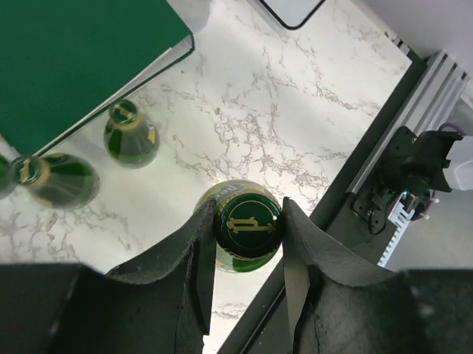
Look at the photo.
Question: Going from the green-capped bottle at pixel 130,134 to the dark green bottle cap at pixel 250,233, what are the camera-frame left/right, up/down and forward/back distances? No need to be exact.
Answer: Right: 125 millimeters, down: 59 millimeters and back: 202 millimeters.

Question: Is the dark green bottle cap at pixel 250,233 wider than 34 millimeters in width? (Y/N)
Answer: N.

